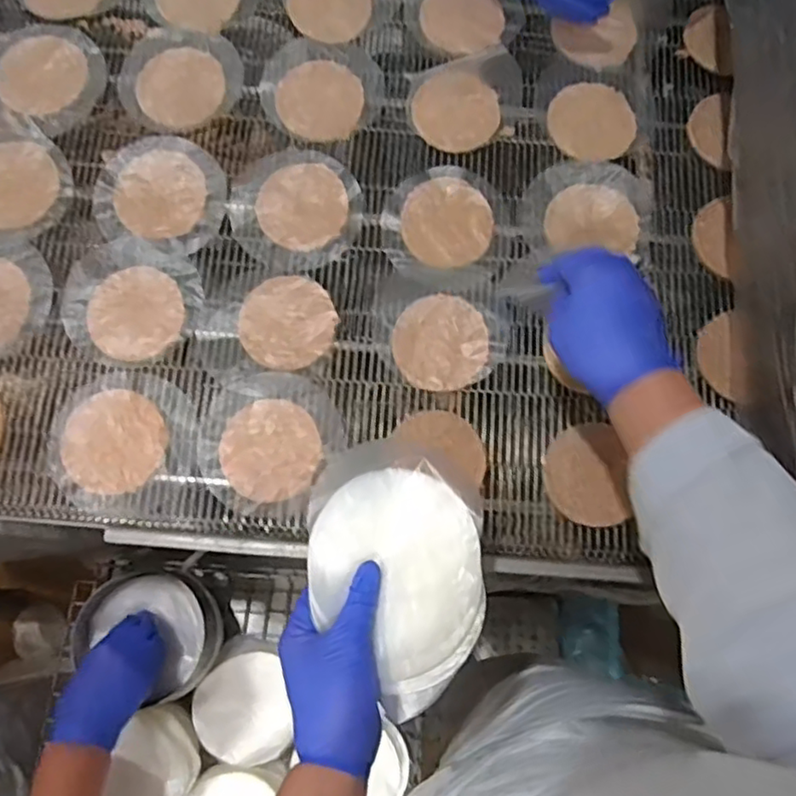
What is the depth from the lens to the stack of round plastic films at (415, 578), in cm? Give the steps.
Edges: (398, 466), (398, 723)
Physical size parallel to the image plane ≈ 17.7 cm
Size in pixels = 723 - 466 = 257 px
Focal length ≈ 640 px
Distance from the camera = focal length * physical size / size in pixels = 640 * 17.7 / 257 = 44.1 cm
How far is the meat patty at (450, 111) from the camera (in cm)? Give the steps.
Edges: (409, 111), (501, 111)
Physical size parallel to the image plane ≈ 9.0 cm
Size in pixels = 501 - 409 = 92 px
Distance from the camera = focal length * physical size / size in pixels = 640 * 9.0 / 92 = 62.6 cm
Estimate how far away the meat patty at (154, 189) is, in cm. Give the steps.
Edges: (112, 194), (207, 194)
Physical size parallel to the image plane ≈ 8.9 cm
Size in pixels = 207 - 112 = 95 px
Distance from the camera = focal length * physical size / size in pixels = 640 * 8.9 / 95 = 60.0 cm
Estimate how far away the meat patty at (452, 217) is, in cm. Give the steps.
Edges: (398, 223), (494, 223)
Physical size parallel to the image plane ≈ 8.9 cm
Size in pixels = 494 - 398 = 96 px
Distance from the camera = focal length * physical size / size in pixels = 640 * 8.9 / 96 = 59.3 cm
